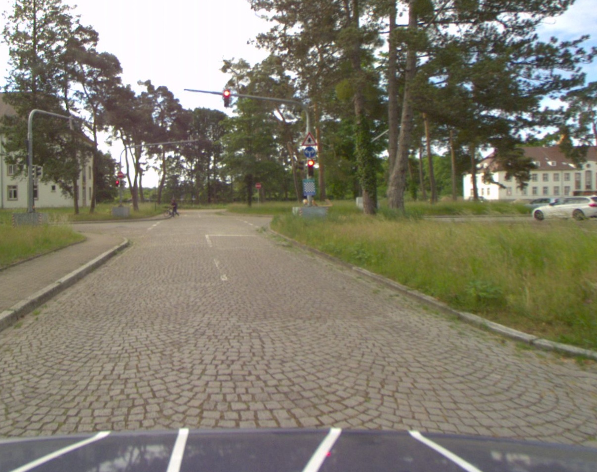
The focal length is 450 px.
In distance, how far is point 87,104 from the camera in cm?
3501

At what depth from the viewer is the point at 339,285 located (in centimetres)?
954

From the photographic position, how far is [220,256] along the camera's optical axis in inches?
502

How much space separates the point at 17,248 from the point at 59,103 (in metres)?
26.3

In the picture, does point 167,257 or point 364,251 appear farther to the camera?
point 167,257

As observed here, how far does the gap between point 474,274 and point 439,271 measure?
0.90 meters

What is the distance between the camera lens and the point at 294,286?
896cm

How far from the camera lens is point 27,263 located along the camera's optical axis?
388 inches

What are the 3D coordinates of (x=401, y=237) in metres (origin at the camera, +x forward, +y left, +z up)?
(10.39, -1.98, 0.01)

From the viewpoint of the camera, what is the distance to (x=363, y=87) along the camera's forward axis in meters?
20.6

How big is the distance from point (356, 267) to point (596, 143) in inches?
3769

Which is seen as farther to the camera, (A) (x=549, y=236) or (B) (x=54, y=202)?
(B) (x=54, y=202)

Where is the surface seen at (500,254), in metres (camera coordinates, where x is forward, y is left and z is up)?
(9.80, -3.59, -0.29)

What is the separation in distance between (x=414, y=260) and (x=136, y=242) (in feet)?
40.5

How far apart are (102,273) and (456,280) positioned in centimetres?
766

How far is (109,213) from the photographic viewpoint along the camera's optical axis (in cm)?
4261

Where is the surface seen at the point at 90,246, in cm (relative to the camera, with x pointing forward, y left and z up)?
(1461, 733, -42)

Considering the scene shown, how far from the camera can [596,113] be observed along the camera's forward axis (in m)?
94.1

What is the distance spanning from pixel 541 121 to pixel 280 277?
18877 millimetres

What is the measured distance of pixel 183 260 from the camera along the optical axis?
38.9 feet

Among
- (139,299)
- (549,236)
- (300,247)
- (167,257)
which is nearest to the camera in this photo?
(139,299)

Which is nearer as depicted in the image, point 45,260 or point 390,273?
point 390,273

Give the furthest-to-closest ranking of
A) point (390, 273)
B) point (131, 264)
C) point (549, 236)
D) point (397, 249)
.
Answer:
point (131, 264) → point (397, 249) → point (390, 273) → point (549, 236)
